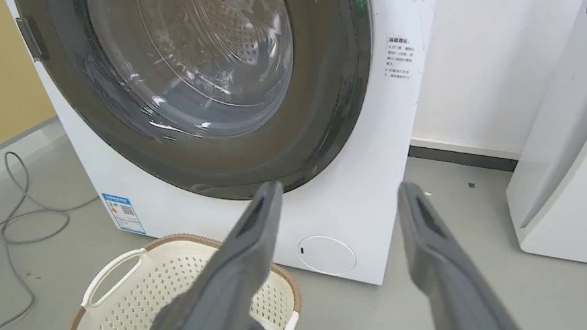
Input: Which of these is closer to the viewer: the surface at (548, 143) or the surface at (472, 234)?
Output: surface at (548, 143)
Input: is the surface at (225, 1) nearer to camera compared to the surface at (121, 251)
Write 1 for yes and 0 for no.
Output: 1
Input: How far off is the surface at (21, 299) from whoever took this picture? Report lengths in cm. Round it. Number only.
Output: 69
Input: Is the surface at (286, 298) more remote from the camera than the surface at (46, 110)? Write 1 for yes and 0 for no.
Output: 0
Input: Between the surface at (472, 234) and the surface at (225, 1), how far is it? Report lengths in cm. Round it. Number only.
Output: 70
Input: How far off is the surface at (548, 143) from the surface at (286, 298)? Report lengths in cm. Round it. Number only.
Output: 58
